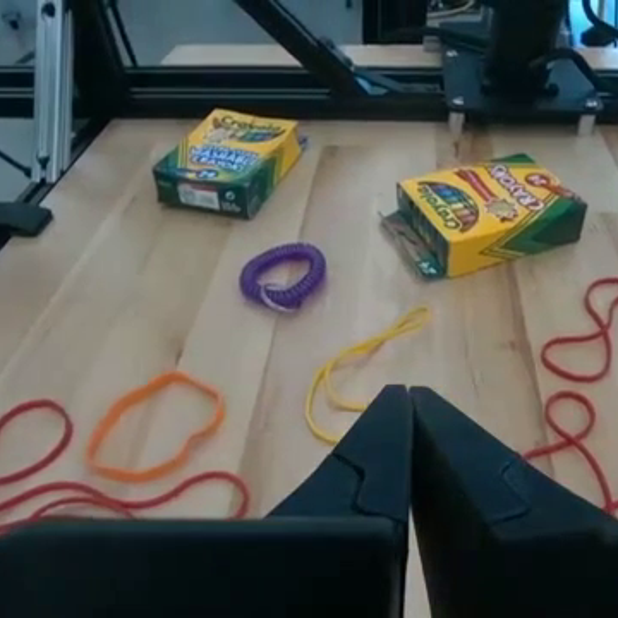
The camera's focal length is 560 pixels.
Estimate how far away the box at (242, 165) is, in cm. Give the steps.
Physical size ≈ 8.5 cm
Endpoints: (168, 153), (286, 173)
Apparent size = sqrt((286 - 168)^2 + (173 - 153)^2) = 120 px
Depth = focal length * physical size / apparent size = 560 * 8.5 / 120 = 39.7 cm
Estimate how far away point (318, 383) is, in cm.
28.1
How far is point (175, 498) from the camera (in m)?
0.238
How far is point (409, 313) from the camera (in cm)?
31.4
